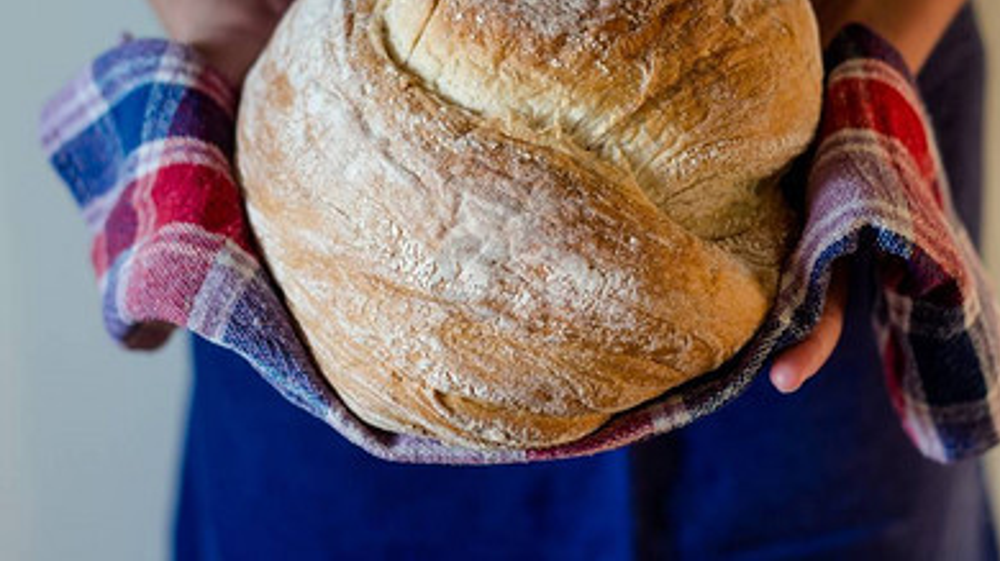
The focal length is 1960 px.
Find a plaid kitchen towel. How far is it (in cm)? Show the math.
Location: (234, 303)
Edge pixels: (80, 203), (996, 303)
Size in the image = √((996 - 80)² + (303 - 203)²) = 921 px
Actual size ≈ 40.0 cm
Depth = focal length · actual size / size in the image = 1960 · 40.0 / 921 = 85.1 cm
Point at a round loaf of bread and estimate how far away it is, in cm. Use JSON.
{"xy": [532, 160], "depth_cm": 76.7}
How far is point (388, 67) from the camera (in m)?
0.794
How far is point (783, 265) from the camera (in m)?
0.814
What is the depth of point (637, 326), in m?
0.761
